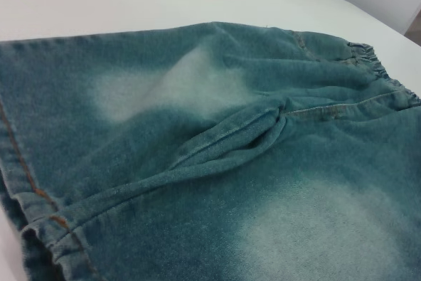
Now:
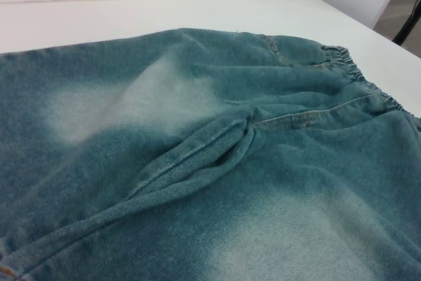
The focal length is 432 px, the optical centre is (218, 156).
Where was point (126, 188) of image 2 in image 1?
[165, 162]
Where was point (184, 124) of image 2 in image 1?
[218, 110]
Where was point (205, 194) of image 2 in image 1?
[236, 174]
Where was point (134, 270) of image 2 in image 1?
[172, 235]
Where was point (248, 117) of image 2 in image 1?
[280, 106]
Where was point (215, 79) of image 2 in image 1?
[247, 70]
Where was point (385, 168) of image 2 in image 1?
[409, 161]
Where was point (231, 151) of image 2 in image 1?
[263, 135]
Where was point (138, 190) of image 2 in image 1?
[178, 163]
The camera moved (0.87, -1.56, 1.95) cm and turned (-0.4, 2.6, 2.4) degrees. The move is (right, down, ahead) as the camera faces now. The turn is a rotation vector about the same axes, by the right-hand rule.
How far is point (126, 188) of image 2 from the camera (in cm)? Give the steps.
Same point in image 1: (165, 162)
Lens distortion: small
Without the rotation = (165, 162) rotated by (0.4, -2.6, -2.4) degrees = (145, 162)
Disparity in y = 162 − 188 = -26 px
Pixels from centre = 162 − 156 = 6 px
Depth = (focal length × move down − pixels from centre × move ahead) ÷ disparity = (432 × (-1.56) − 6 × 1.95) ÷ (-26) = (-673.92 − 11.7) ÷ (-26) = -685.62 ÷ (-26) = 26.4 cm
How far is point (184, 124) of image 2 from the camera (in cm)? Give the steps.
Same point in image 1: (218, 110)
Lens distortion: small
Without the rotation = (218, 110) rotated by (0.4, -2.6, -2.4) degrees = (196, 107)
Disparity in y = 107 − 124 = -17 px
Pixels from centre = 107 − 156 = -49 px
Depth = (focal length × move down − pixels from centre × move ahead) ÷ disparity = (432 × (-1.56) − (-49) × 1.95) ÷ (-17) = (-673.92 − (-95.55)) ÷ (-17) = -578.37 ÷ (-17) = 34.0 cm
